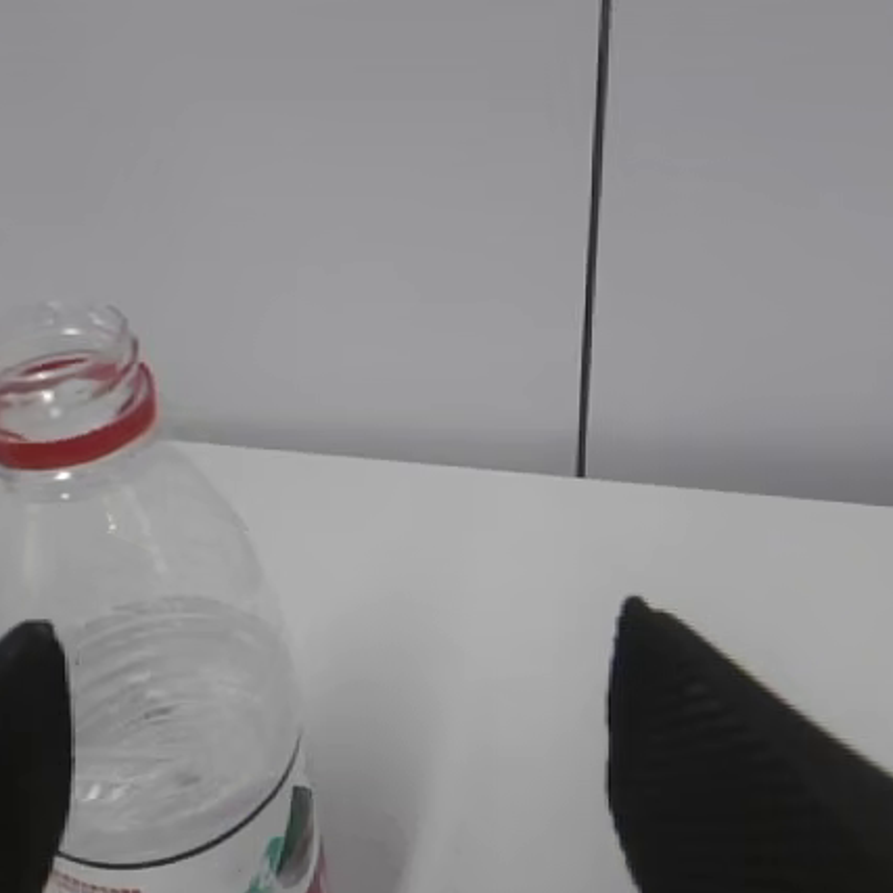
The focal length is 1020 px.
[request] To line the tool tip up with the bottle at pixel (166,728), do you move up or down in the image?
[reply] down
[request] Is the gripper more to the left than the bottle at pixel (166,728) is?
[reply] nope
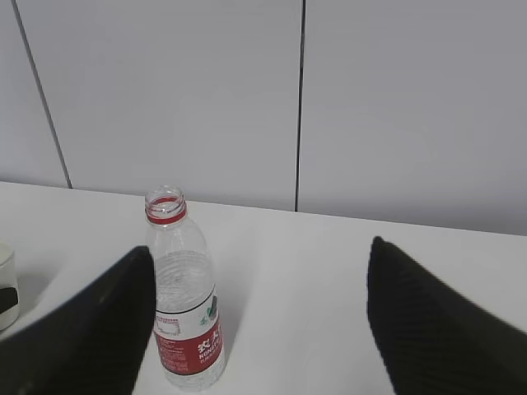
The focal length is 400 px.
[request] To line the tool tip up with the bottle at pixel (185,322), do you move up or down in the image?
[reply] down
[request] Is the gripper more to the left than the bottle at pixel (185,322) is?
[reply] nope
